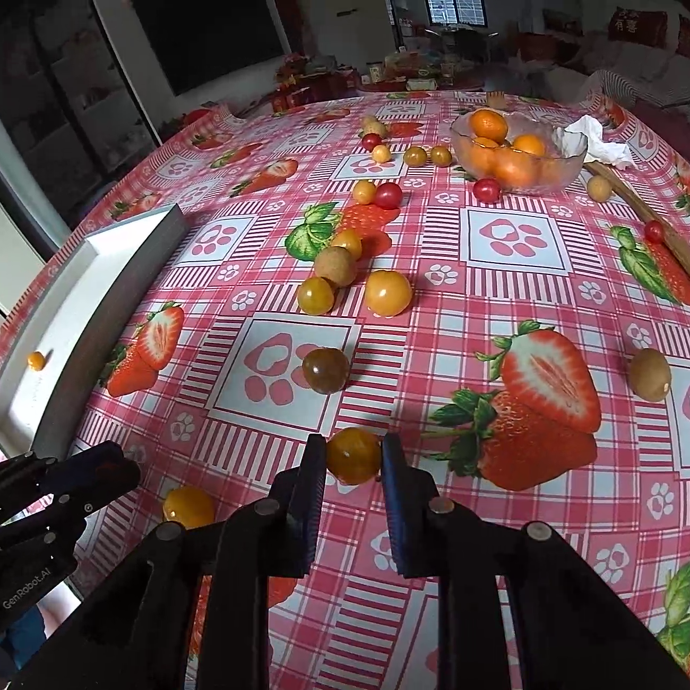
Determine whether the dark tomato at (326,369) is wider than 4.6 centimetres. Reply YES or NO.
NO
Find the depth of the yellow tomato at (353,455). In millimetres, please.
I'd say 111 millimetres.
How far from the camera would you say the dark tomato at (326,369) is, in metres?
It's roughly 0.146 metres from the lens.
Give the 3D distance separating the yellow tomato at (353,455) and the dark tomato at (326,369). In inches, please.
Looks like 1.9 inches.
